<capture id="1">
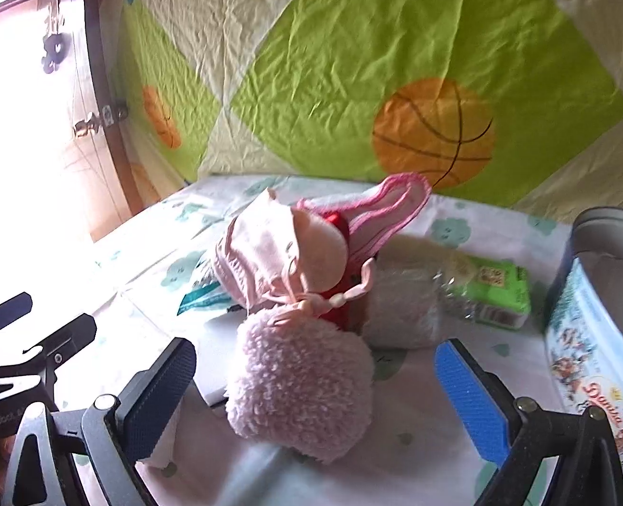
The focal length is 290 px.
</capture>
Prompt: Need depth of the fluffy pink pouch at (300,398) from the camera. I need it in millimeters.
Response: 119 millimetres from the camera.

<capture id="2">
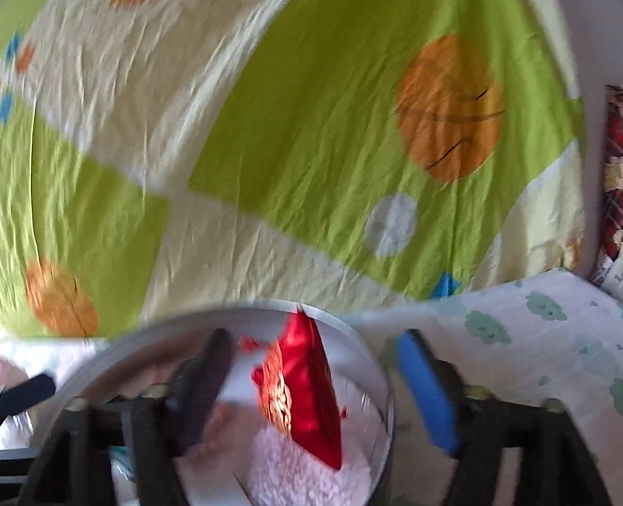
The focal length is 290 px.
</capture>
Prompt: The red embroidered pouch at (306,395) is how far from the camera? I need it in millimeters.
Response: Estimated at 123 millimetres.

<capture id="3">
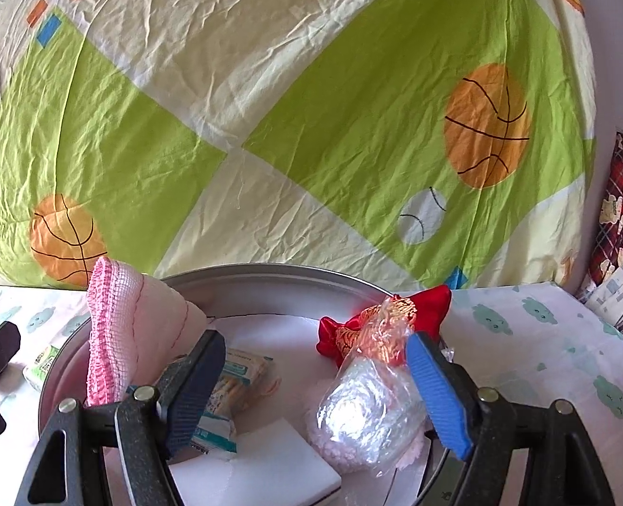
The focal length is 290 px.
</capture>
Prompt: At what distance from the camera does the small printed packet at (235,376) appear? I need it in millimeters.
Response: About 170 millimetres.

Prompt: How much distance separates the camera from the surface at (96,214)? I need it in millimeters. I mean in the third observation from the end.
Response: The surface at (96,214) sits about 874 millimetres away.

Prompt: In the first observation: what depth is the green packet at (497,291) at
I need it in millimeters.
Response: The depth is 173 millimetres.

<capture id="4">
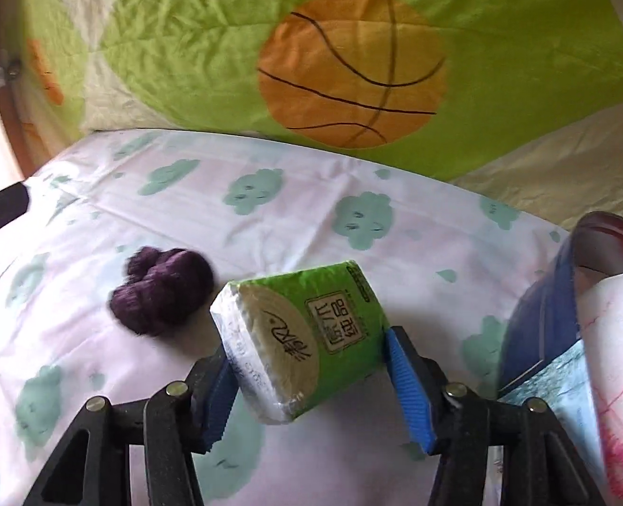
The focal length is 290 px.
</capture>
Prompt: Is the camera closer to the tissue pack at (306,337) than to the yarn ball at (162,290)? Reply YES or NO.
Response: YES.

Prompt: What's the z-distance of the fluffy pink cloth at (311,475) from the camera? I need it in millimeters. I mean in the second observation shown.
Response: Close to 123 millimetres.

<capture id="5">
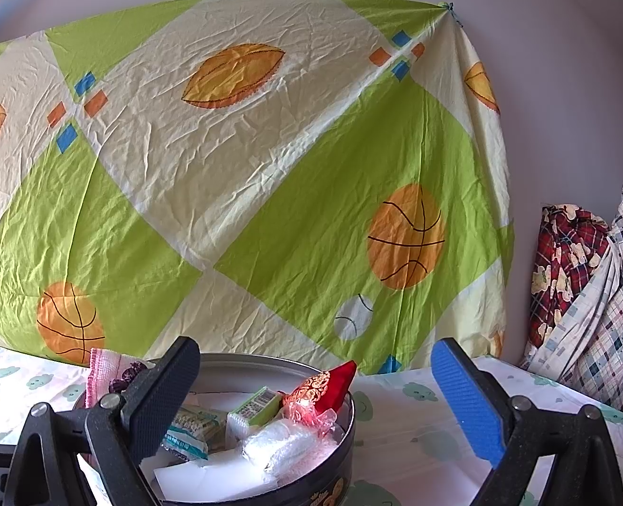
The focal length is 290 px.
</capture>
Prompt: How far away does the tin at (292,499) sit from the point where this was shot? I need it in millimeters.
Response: Close to 130 millimetres.

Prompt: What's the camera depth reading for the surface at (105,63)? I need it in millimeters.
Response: The depth is 320 millimetres.

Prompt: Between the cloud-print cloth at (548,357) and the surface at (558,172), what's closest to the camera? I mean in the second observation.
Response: Looks like the cloud-print cloth at (548,357).

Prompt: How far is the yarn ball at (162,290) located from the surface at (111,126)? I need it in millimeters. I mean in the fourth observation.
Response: It's about 387 millimetres.

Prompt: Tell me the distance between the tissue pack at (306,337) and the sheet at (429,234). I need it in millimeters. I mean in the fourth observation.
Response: Estimated: 147 millimetres.

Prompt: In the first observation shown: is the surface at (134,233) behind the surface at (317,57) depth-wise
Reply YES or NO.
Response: YES.

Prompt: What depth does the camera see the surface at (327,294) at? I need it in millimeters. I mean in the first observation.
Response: About 165 millimetres from the camera.

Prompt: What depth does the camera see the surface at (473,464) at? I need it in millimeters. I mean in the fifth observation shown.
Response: 192 millimetres.

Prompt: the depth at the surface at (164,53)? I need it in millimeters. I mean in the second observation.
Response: 209 millimetres from the camera.

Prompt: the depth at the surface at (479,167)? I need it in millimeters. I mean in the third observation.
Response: 302 millimetres from the camera.

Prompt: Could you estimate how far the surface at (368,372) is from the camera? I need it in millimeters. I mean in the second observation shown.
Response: That's 197 millimetres.

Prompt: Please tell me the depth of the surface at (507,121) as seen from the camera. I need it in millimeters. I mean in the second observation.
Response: 255 millimetres.

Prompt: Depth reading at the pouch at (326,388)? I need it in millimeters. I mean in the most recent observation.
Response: 244 millimetres, roughly.

